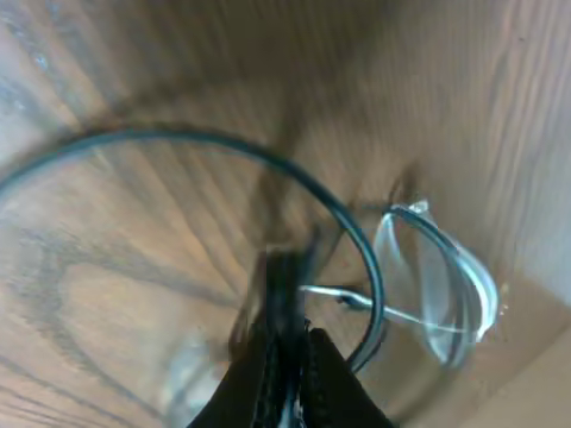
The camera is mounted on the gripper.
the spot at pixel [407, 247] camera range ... 26.6 centimetres
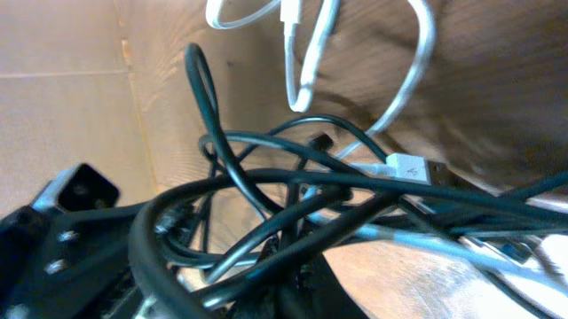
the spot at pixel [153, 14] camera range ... 47.7 centimetres
